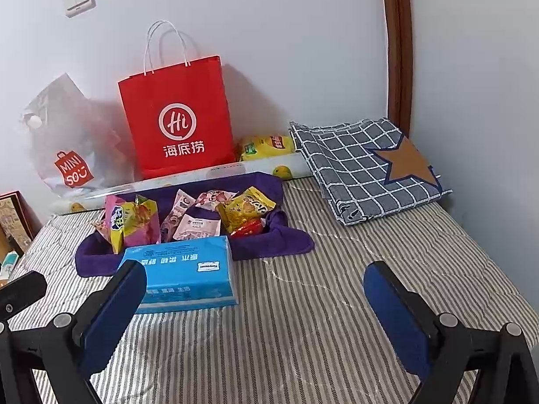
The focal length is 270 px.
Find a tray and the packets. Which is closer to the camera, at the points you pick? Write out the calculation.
Tray: at (101, 262), depth ≈ 36.8 cm
Packets: at (247, 209), depth ≈ 41.3 cm
Comparison: 36.8 < 41.3
Answer: tray
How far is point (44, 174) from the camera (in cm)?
54.0
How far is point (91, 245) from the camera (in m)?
0.40
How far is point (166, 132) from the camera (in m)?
0.56
